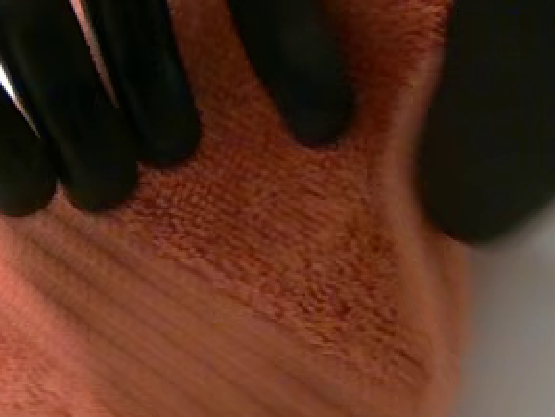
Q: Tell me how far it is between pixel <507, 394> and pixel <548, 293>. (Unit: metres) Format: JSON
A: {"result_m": 0.017}
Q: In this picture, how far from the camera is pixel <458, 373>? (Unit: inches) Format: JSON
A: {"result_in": 4.5}
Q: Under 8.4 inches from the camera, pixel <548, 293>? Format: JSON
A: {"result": true}
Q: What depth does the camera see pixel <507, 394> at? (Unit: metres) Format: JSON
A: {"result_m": 0.111}
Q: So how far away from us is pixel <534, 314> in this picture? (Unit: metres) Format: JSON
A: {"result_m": 0.115}
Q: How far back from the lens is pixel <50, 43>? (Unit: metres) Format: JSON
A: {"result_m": 0.117}
